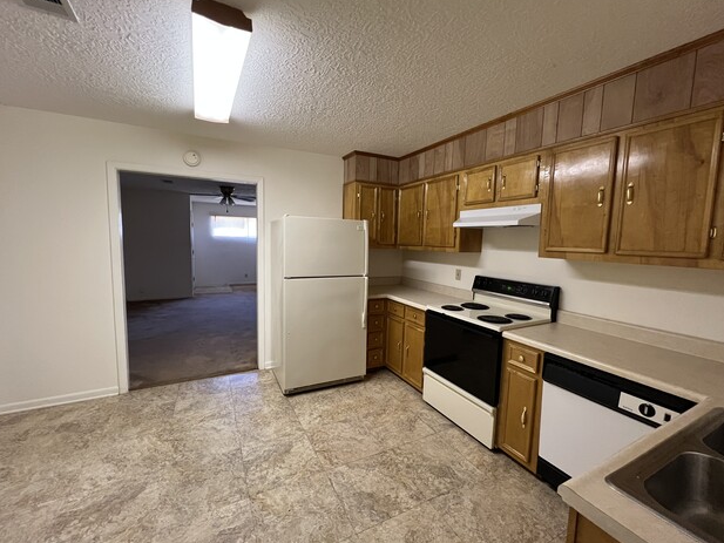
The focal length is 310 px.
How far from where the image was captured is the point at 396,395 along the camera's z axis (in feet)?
9.80

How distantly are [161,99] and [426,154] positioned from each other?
2.33 m

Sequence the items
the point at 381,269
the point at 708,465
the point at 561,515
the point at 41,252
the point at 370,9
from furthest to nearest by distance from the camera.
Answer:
the point at 381,269 > the point at 41,252 > the point at 561,515 > the point at 370,9 > the point at 708,465

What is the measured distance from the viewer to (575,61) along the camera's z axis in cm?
163

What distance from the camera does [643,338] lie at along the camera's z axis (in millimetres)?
1864

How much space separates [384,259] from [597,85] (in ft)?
8.67

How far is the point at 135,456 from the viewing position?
2.09 m

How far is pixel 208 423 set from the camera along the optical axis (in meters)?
2.46

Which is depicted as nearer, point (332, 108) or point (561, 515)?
point (561, 515)

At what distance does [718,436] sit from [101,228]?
3989mm

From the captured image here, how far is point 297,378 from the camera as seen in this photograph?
2.93 m

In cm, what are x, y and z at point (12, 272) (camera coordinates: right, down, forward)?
(-281, 1, 250)

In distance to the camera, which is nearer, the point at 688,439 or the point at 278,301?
the point at 688,439

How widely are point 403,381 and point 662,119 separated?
2820mm

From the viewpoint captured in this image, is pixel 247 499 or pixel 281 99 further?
pixel 281 99

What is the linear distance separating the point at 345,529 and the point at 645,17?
2722mm

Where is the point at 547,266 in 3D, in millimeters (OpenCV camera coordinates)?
(1431, -37, 2397)

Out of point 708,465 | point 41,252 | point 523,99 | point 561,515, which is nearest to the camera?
point 708,465

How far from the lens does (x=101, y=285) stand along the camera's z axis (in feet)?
9.11

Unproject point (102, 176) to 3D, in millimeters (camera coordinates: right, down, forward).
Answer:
(-2253, -826, 2703)

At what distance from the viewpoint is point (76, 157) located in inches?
103

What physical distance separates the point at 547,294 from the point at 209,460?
265 cm

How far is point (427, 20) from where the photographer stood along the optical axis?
1372mm
